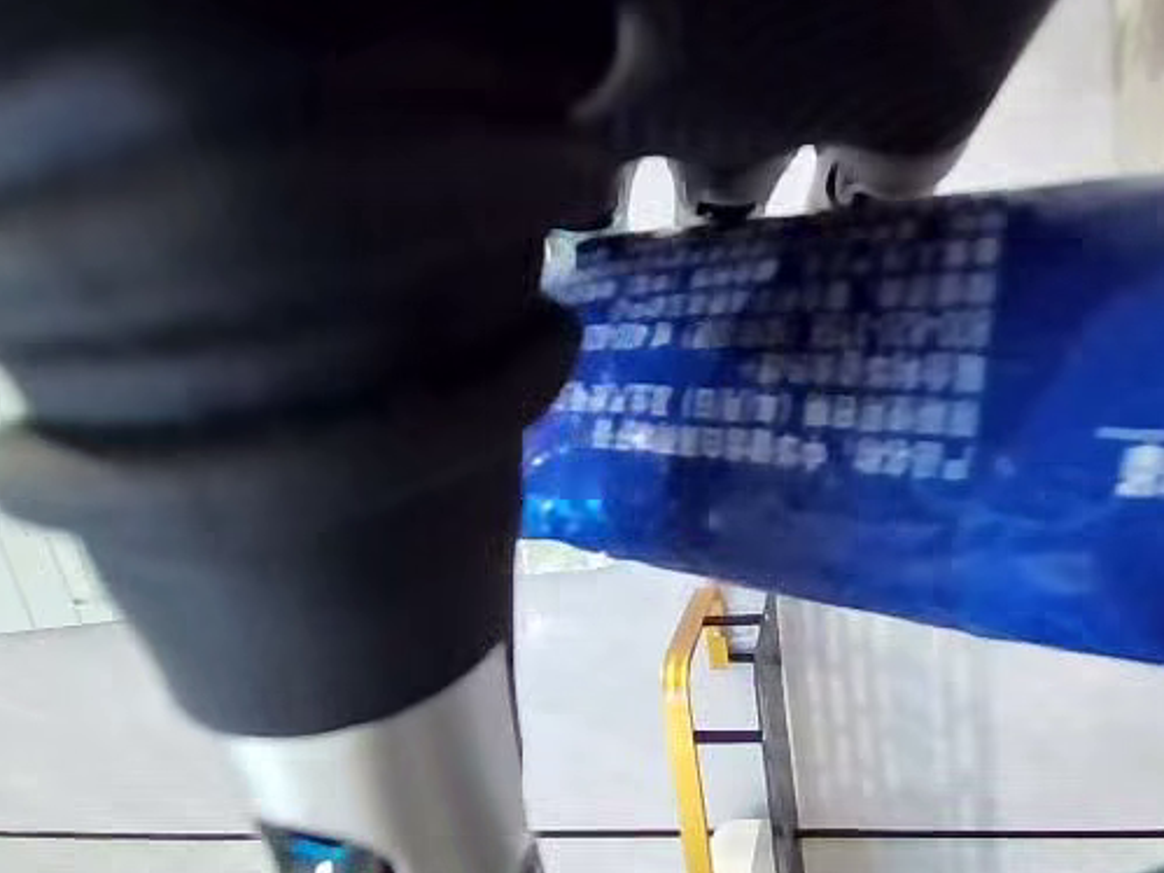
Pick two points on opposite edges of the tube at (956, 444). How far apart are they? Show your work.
Physical size: about 5.1 cm
Edges: (950, 628), (965, 194)
Apparent size = sqrt((965 - 950)^2 + (628 - 194)^2) = 434 px
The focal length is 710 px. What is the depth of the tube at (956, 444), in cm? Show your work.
Distance from the camera = focal length * physical size / apparent size = 710 * 5.1 / 434 = 8.3 cm
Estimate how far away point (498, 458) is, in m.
0.062
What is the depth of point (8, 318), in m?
0.046
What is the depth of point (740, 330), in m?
0.093
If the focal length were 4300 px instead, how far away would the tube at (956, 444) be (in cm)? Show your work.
Distance from the camera = focal length * physical size / apparent size = 4300 * 5.1 / 434 = 50.5 cm
